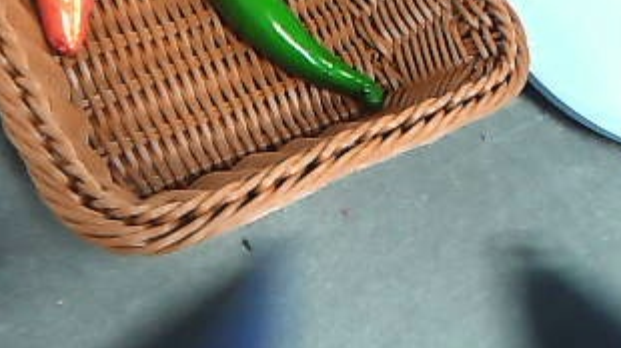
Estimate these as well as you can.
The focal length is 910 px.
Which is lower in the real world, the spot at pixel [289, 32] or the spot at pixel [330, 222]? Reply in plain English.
Of the spot at pixel [289, 32] and the spot at pixel [330, 222], the spot at pixel [330, 222] is lower.
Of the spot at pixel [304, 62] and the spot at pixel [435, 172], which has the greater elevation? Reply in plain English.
The one that's higher is the spot at pixel [304, 62].
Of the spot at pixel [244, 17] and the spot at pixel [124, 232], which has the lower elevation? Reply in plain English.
Of the spot at pixel [244, 17] and the spot at pixel [124, 232], the spot at pixel [244, 17] is lower.
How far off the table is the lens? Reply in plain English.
The camera is 34.1 centimetres above the table.
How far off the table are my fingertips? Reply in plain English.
To bring its tips level with the table, the hand must descend 22.0 centimetres.
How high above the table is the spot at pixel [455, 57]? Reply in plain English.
Measured up from the table, the spot at pixel [455, 57] is at 4.5 centimetres.
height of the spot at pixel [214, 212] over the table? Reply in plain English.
The spot at pixel [214, 212] is 6.3 centimetres above the table.
